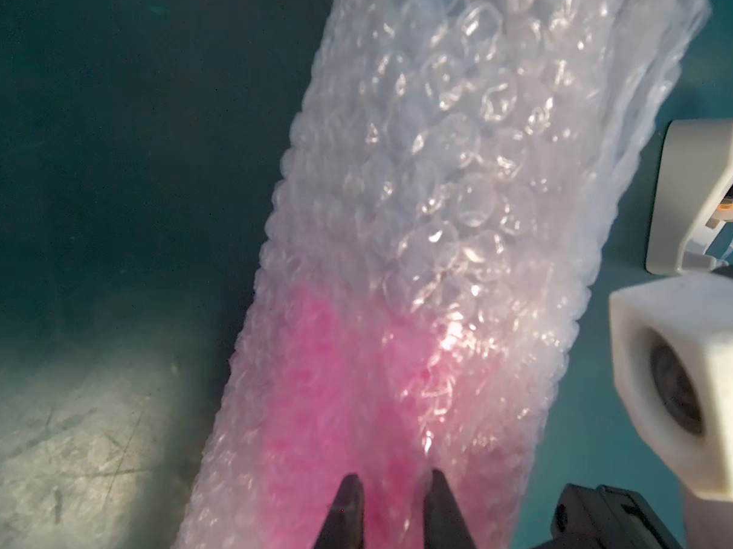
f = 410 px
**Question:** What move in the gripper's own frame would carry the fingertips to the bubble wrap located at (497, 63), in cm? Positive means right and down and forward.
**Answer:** (1.8, -7.9, 1.7)

